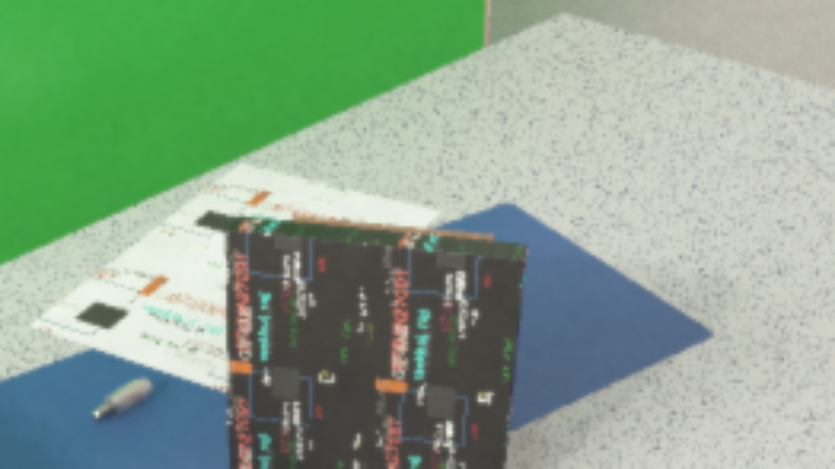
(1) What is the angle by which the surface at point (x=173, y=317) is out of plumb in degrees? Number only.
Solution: 90
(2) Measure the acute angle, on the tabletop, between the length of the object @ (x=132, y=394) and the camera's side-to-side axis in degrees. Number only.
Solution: 51
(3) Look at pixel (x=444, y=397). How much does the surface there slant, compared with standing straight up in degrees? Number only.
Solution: 13
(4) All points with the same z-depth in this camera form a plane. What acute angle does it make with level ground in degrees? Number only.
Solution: 59
